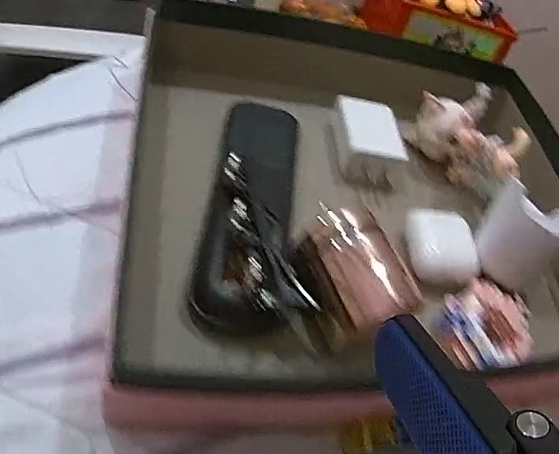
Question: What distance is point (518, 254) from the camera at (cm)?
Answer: 26.0 centimeters.

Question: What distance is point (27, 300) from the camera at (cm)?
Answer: 19.9 centimeters.

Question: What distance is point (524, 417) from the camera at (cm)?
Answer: 8.1 centimeters.

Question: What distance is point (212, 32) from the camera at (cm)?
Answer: 30.0 centimeters.

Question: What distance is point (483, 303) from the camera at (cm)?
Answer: 24.4 centimeters.

